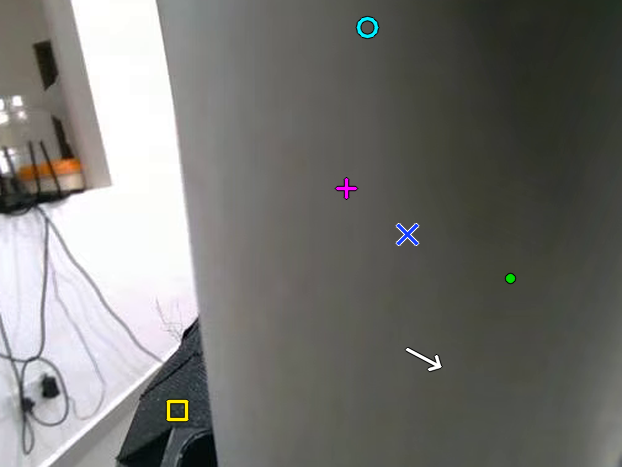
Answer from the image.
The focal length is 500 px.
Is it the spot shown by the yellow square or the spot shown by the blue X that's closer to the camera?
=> The spot shown by the blue X.
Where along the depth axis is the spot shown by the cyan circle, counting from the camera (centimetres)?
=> Around 4.0 cm.
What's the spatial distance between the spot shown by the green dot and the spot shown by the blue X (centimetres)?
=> Around 1.0 cm.
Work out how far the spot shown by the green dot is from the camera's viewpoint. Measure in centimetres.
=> Around 4.4 cm.
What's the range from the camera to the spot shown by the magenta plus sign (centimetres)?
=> Around 4.3 cm.
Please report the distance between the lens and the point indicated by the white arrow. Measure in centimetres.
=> Around 4.8 cm.
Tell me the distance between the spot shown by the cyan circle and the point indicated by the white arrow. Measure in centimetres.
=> Around 3.1 cm.
